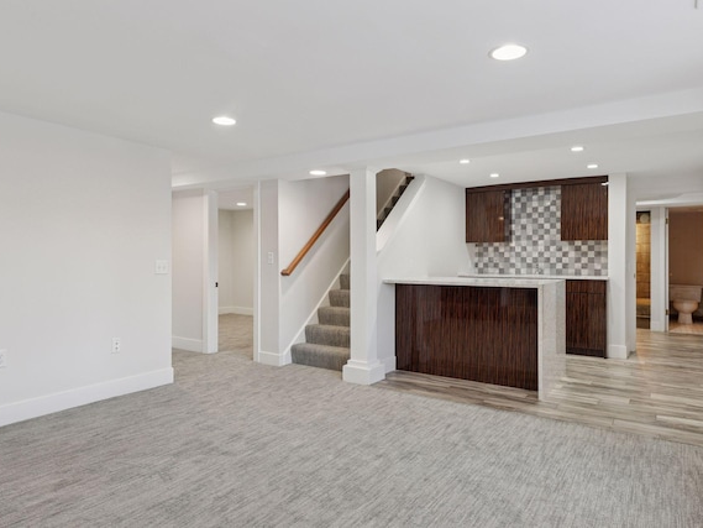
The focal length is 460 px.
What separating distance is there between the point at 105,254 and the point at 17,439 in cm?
153

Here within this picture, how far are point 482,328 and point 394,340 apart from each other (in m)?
0.98

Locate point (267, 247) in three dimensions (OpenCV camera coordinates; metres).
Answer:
(-0.95, -0.18, 5.28)

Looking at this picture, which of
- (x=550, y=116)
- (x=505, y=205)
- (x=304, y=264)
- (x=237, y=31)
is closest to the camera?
(x=237, y=31)

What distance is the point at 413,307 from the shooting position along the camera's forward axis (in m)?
4.79

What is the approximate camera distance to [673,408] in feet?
11.9

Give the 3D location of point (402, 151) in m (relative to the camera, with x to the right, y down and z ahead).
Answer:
(0.43, -0.94, 3.89)

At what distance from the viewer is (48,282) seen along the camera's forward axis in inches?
141

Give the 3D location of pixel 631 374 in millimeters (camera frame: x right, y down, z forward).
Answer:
(2900, 1136, 4754)

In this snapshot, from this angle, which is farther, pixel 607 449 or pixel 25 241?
pixel 25 241

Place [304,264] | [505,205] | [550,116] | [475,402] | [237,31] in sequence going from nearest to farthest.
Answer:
[237,31]
[550,116]
[475,402]
[304,264]
[505,205]

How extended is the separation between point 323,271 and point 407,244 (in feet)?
3.74

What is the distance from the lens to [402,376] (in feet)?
15.2

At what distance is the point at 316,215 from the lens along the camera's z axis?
5.74m

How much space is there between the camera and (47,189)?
141 inches

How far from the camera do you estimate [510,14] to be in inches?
75.8

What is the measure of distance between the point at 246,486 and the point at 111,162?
2.99 m

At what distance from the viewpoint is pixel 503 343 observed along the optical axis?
4.24 metres

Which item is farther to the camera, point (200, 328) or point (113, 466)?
point (200, 328)

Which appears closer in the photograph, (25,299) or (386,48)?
(386,48)

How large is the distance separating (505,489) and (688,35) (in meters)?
2.33

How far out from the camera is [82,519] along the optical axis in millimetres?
2097

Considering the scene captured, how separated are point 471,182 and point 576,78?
3616mm
